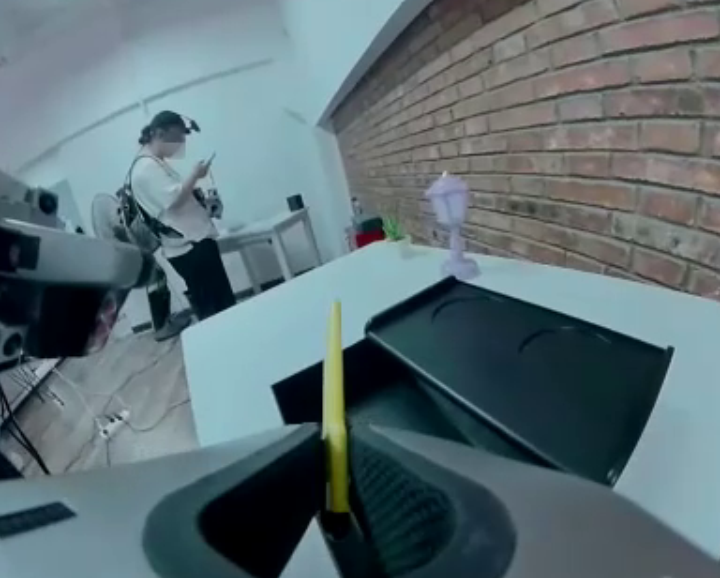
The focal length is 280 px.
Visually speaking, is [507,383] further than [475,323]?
No

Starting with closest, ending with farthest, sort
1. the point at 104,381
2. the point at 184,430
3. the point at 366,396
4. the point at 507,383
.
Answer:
the point at 507,383 → the point at 366,396 → the point at 184,430 → the point at 104,381

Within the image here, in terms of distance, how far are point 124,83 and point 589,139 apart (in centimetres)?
312.6

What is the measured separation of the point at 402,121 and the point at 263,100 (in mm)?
1602

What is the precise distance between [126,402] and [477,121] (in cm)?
232.7

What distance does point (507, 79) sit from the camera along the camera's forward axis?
56.6 centimetres

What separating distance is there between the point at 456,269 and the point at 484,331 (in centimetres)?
26.5

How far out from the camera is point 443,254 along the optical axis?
2.038 ft

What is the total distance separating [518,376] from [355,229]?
1.81 meters

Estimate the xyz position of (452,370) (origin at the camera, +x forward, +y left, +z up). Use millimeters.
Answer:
(218, -74, -65)

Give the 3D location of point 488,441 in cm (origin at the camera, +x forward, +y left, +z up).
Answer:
(17.6, -8.9, -10.6)

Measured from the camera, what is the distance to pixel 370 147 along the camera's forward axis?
1.60 metres

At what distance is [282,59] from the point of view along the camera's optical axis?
1944 millimetres

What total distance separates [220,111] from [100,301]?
260.4cm

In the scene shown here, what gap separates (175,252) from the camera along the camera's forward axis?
1309 millimetres

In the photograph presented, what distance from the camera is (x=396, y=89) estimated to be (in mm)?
1070

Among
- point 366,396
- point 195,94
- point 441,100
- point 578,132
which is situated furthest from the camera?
point 195,94

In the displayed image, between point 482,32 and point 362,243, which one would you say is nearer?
point 482,32

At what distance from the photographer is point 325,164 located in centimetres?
230.8

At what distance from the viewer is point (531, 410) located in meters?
0.17

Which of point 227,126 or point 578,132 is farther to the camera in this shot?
point 227,126

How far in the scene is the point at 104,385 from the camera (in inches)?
64.56

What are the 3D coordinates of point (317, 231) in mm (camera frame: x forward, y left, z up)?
(2595, 394, 536)
